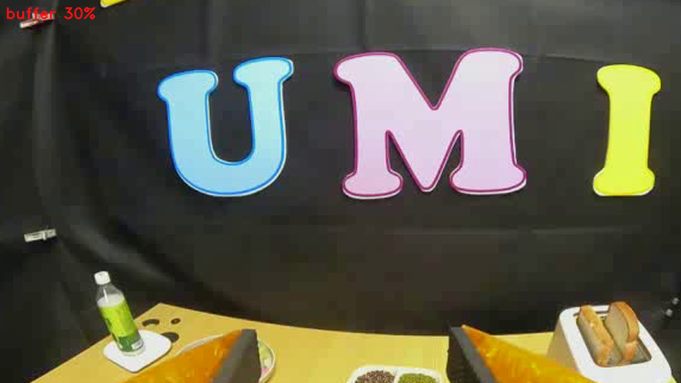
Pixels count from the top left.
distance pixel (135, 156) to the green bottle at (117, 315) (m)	0.45
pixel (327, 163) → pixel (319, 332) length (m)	0.43
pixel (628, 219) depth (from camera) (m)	0.66
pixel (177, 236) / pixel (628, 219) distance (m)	1.03
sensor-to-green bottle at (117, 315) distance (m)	0.65
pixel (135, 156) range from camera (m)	0.88
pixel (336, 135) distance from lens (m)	0.76
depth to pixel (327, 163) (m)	0.77
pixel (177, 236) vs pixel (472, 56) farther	pixel (177, 236)
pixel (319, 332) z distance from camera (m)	0.82
